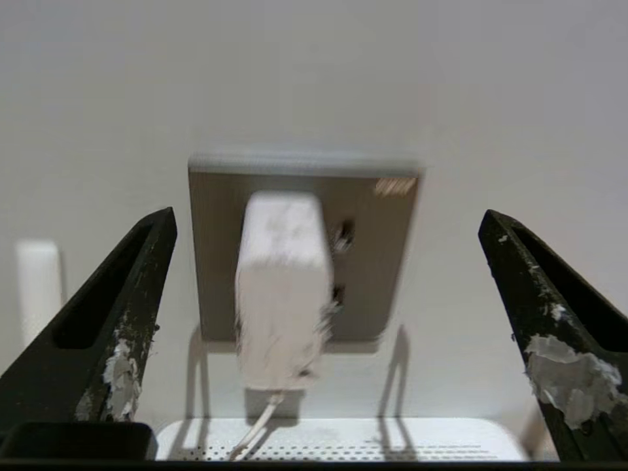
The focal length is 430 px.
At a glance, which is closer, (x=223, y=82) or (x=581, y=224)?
(x=223, y=82)

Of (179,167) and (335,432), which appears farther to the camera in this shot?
(335,432)

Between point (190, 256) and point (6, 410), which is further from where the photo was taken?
point (190, 256)

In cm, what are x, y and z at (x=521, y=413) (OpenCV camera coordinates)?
(12.0, 10.3, 25.0)

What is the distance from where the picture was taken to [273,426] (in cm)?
24.8

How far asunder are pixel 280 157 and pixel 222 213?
33mm

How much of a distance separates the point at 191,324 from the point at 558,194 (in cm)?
17.8

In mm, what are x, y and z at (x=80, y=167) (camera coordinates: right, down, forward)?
(-94, -27, 166)

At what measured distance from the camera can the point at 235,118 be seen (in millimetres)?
165

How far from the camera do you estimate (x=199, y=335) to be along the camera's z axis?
8.14 inches

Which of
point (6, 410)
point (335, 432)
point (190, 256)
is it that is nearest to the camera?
point (6, 410)

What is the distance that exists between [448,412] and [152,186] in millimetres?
206

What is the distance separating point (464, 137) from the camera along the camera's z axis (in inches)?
6.90

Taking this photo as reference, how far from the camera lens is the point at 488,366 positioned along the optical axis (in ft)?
0.755

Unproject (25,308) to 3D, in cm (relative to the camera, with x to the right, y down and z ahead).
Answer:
(-13.7, 3.4, 19.3)

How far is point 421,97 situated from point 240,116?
0.233 ft

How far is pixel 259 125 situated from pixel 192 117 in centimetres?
2.6

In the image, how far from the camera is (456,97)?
0.557 feet

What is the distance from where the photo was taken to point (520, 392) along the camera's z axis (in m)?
0.241

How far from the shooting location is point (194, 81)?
0.159 meters

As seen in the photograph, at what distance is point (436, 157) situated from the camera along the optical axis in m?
0.177

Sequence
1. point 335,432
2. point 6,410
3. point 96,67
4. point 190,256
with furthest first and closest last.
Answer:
point 335,432 → point 190,256 → point 96,67 → point 6,410

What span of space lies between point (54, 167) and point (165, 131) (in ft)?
0.158
